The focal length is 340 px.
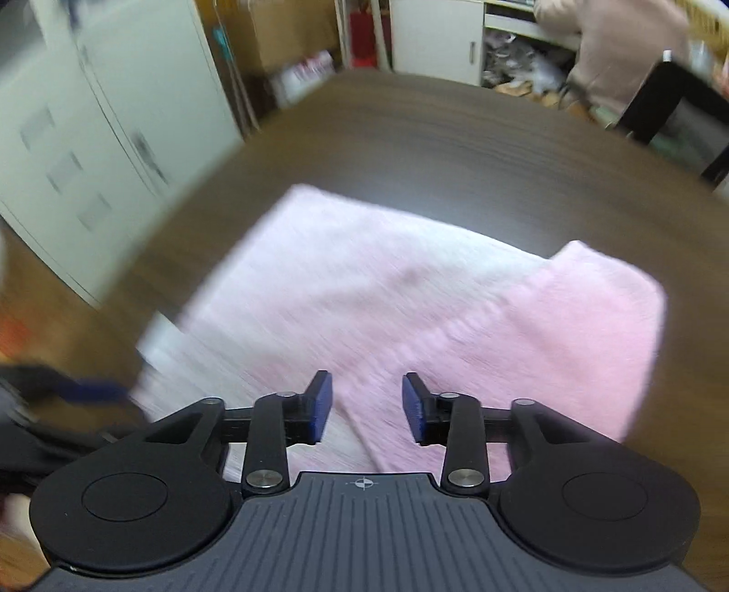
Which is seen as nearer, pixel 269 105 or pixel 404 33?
pixel 404 33

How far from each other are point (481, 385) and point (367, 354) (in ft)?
0.265

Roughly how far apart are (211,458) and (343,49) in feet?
5.613

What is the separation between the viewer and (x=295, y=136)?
402 mm

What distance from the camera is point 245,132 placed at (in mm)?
1221

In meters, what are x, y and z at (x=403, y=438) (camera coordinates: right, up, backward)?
(0.023, -0.084, -0.200)

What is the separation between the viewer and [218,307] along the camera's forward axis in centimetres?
27.0

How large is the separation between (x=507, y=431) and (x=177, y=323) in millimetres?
276

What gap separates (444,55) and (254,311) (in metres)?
1.429

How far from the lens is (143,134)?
76.7cm

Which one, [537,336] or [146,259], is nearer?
[537,336]

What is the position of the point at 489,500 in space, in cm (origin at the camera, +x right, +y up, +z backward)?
(2.2, -3.5, -5.0)

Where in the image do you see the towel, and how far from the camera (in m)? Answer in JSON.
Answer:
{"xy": [365, 296], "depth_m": 0.258}

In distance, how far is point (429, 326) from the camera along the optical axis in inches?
9.39

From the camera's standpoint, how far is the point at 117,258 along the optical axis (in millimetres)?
861

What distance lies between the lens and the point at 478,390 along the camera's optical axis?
20.9cm

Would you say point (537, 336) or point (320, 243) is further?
point (320, 243)

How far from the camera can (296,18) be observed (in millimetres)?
1050
